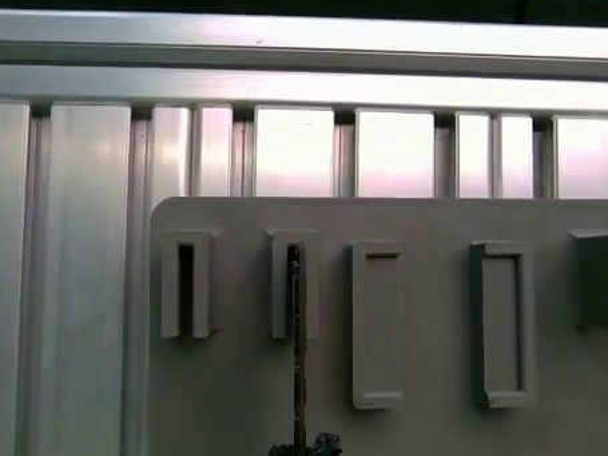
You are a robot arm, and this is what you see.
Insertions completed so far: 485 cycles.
### What is the distance between the camera and the slotted post located at (279, 286)?
In camera coordinates, the slotted post located at (279, 286) has a depth of 187 millimeters.

### The spot at pixel (410, 205) to the spot at pixel (237, 281), how far?
A string stretched from the spot at pixel (410, 205) to the spot at pixel (237, 281) would measure 71 millimeters.

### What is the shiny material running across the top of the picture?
Ribbed silver metal

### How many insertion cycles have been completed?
485 cycles

### camera to the spot at pixel (523, 427) distance pls
Looking through the camera, the spot at pixel (523, 427) is about 200 millimeters away.

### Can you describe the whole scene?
A grey panel with a rounded corner and a row of raised, slotted holders sits against shiny, grooved metal. A thin dark strip lines up with one of the narrow slots and runs down to a dark, ragged clump at the bottom edge.

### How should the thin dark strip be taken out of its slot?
Grip it firmly and pull it straight along the slot without twisting, so it doesn't bend or snag.

### Estimate the distance that separates the slotted post located at (279, 286) and the grey fixture plate located at (227, 425).
The segment joining the slotted post located at (279, 286) and the grey fixture plate located at (227, 425) has a length of 55 millimeters.

